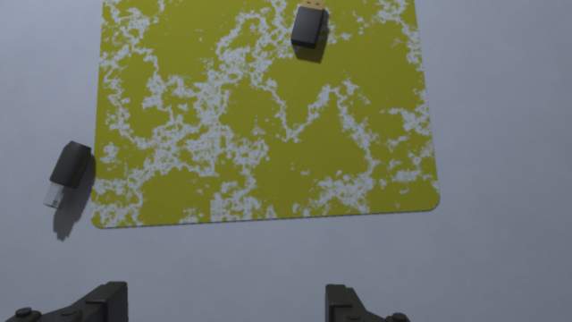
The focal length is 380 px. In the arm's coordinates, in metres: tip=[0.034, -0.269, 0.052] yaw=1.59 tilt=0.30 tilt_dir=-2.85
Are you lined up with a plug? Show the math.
Plug: pixel (67, 174)
Where the gripper would land: (257, 282)
Offset right in the image ≈ -0.121 m
Offset up in the image ≈ 0.064 m
Image right, in the arm's axes = (cos(yaw), sin(yaw)) = (cos(1.59), sin(1.59)) = (-0.019, 1.000)
Image up, in the arm's axes = (-sin(yaw), cos(yaw)) = (-1.000, -0.019)
Move = offset right * image right + offset up * image up = -0.121 * (-0.019, 1.000) + 0.064 * (-1.000, -0.019) = (-0.062, -0.122) m
Target = tip + move = (0.034, -0.269) + (-0.062, -0.122) = (-0.028, -0.391) m
Length of the move = sqrt((-0.062)^2 + (-0.122)^2) = 0.137 m
Lined up (within 0.02 m)? 0.137 >= 0.02, so no
